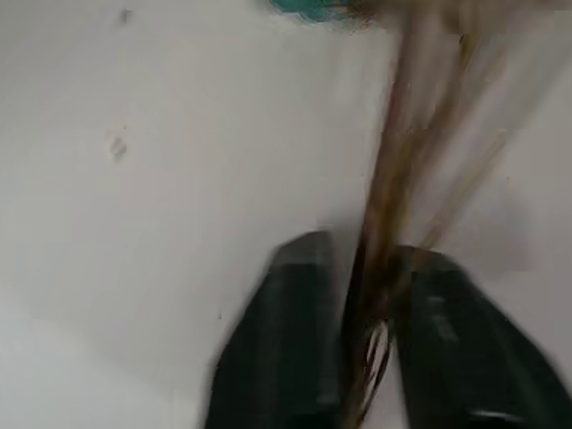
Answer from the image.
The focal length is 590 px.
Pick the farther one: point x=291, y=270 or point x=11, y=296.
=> Point x=11, y=296
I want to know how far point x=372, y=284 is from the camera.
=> Roughly 3.7 inches
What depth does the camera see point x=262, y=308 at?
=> Roughly 3.0 inches
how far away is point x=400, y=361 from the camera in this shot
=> Roughly 3.4 inches
